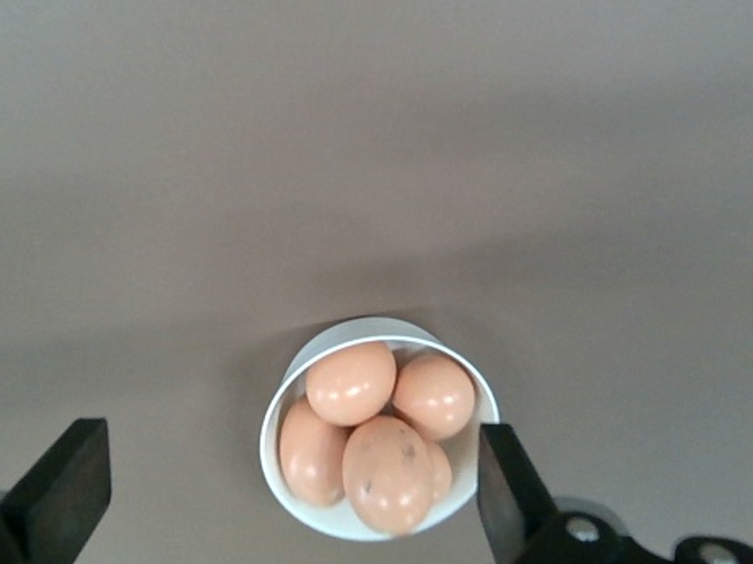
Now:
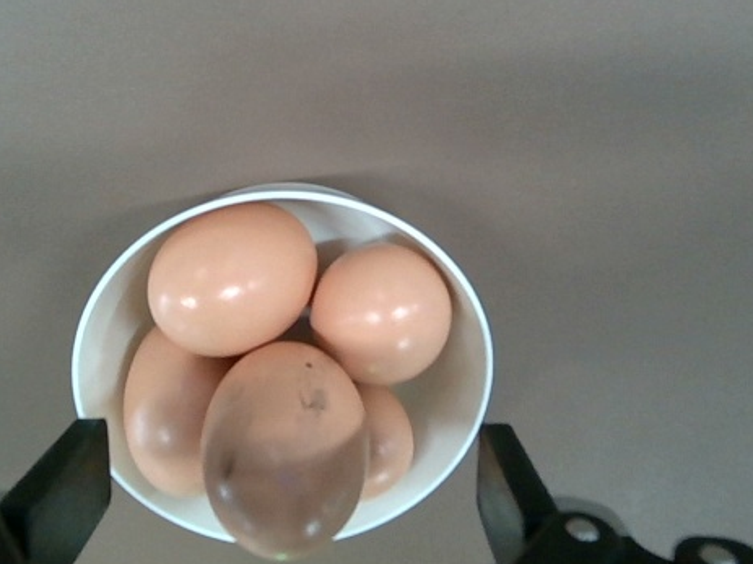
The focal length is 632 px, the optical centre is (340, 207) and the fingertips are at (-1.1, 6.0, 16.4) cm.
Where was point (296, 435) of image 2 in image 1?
[402, 470]
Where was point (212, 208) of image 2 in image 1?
[348, 347]
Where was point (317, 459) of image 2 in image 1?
[413, 483]
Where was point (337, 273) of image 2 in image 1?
[408, 376]
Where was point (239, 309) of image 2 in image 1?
[359, 399]
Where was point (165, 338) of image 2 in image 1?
[314, 416]
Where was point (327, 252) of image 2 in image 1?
[401, 363]
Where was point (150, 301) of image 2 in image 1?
[309, 396]
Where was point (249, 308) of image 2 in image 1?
[364, 398]
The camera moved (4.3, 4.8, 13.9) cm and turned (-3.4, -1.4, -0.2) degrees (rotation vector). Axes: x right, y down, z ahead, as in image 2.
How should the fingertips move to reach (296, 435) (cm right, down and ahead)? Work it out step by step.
In image 1: (402, 470)
Lens distortion: small
With the camera's turn undone = (402, 470) rotated by (3.4, 1.4, 0.2) degrees = (415, 428)
Shift in x = 415 − 296 = 119 px
Pixels from centre = 415 − 340 = 75 px
Depth = (focal length × move right − pixels from centre × move ahead) / shift = (632 × 4.3 − 75 × 13.9) / 119 = (2717.6 − 1042.5) / 119 = 1675.1 / 119 = 14.1 cm
Right of the camera = (x − centre x) × depth / focal length = (296 − 340) × 14.1 / 632 = -1.0 cm
Down from the camera = (y − centre y) × depth / focal length = (435 − 207) × 14.1 / 632 = 5.1 cm
Offset = (right, down, depth) − fingertips = (-1.0, 5.1, 14.1) − (-1.1, 6.0, 16.4) = (0.1, -0.9, -2.3) cm
Is that point where the fingertips would close? maybe
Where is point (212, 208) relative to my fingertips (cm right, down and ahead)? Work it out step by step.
In image 1: (348, 347)
Lens distortion: small
With the camera's turn undone = (348, 347) rotated by (3.4, 1.4, 0.2) degrees = (363, 308)
Shift in x = 363 − 212 = 151 px
Pixels from centre = 363 − 340 = 23 px
Depth = (focal length × move right − pixels from centre × move ahead) / shift = (632 × 4.3 − 23 × 13.9) / 151 = (2717.6 − 319.7) / 151 = 2397.9 / 151 = 15.9 cm
Right of the camera = (x − centre x) × depth / focal length = (212 − 340) × 15.9 / 632 = -3.2 cm
Down from the camera = (y − centre y) × depth / focal length = (208 − 207) × 15.9 / 632 = 0.0 cm
Offset = (right, down, depth) − fingertips = (-3.2, 0.0, 15.9) − (-1.1, 6.0, 16.4) = (-2.1, -6.0, -0.5) cm
Is that point where the fingertips would close? no
